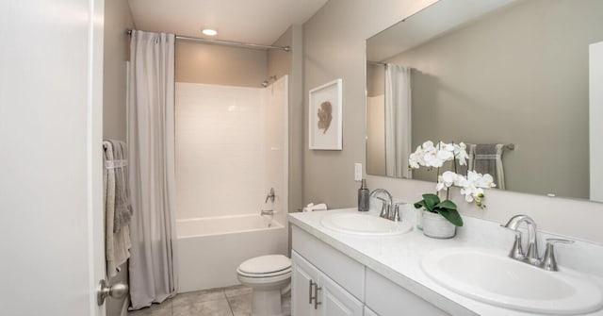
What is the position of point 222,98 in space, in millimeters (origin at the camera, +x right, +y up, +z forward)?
(-961, 725, 3881)

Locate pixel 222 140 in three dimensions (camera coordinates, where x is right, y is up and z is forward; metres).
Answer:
(-0.96, 0.22, 3.90)

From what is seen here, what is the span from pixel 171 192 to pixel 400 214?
77.7 inches

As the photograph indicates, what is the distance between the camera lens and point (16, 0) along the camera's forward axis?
453 mm

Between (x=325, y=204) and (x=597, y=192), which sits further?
(x=325, y=204)

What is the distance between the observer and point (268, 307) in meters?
2.44

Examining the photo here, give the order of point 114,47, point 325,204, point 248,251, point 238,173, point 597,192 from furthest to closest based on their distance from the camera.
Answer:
point 238,173 > point 248,251 > point 325,204 > point 114,47 > point 597,192

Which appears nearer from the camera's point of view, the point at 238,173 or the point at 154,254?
the point at 154,254

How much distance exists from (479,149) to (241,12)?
92.7 inches

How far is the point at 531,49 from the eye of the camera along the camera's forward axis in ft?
3.86

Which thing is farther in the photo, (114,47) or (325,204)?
(325,204)

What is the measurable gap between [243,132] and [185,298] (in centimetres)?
198

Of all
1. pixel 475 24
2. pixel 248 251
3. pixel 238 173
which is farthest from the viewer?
pixel 238 173

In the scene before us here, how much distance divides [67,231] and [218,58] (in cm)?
346

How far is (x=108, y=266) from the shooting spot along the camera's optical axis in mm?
1492

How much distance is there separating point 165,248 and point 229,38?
231 cm

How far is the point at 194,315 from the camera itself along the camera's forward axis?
2.53 meters

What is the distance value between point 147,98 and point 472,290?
2.69 m

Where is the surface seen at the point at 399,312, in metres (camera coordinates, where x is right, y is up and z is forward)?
(0.33, -0.52, 1.06)

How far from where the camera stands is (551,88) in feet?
3.69

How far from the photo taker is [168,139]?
109 inches

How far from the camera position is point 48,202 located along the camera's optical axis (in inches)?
21.9

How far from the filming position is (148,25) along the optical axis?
10.5 feet
